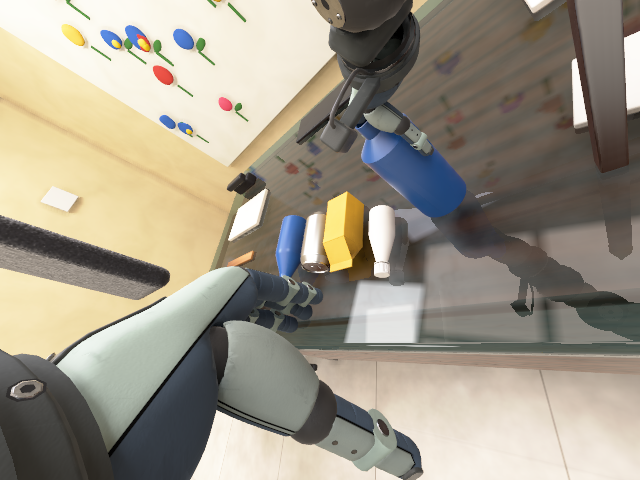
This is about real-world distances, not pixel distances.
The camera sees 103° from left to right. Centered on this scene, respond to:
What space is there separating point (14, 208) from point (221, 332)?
3110 mm

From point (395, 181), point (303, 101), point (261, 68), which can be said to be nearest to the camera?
point (395, 181)

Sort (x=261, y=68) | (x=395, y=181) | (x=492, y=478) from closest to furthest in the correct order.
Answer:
(x=395, y=181) → (x=492, y=478) → (x=261, y=68)

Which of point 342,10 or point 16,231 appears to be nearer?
point 342,10

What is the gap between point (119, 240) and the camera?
2.44 m

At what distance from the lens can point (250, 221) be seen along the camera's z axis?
935 mm

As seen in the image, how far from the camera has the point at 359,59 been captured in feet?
0.61

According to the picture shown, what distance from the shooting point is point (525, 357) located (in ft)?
1.89

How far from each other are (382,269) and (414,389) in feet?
2.89

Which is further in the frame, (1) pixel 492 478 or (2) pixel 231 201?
(2) pixel 231 201

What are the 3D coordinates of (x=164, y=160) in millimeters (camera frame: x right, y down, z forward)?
(-1594, -815, 2602)

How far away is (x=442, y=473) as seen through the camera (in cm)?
84.3

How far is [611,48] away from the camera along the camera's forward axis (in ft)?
0.57

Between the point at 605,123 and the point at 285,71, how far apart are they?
180.9cm

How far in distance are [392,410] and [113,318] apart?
2.45 meters

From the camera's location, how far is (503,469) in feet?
2.45

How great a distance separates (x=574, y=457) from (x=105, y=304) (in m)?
3.01

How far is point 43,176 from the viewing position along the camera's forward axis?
2.19 m

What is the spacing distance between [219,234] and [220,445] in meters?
2.13

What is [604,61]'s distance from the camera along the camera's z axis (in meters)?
0.18

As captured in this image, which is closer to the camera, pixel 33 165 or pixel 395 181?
pixel 395 181

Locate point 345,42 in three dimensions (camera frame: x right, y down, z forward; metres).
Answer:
(0.018, -0.136, 0.175)

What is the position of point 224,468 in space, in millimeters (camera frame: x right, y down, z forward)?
(-614, 1470, 1633)
